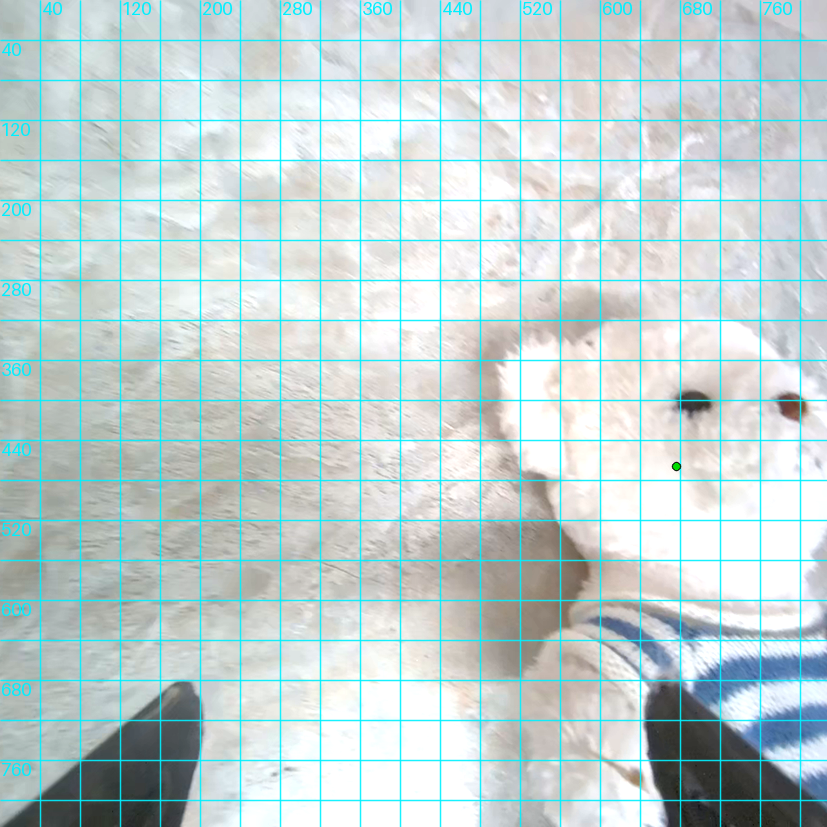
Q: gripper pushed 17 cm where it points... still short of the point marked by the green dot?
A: no
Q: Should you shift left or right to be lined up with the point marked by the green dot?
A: right
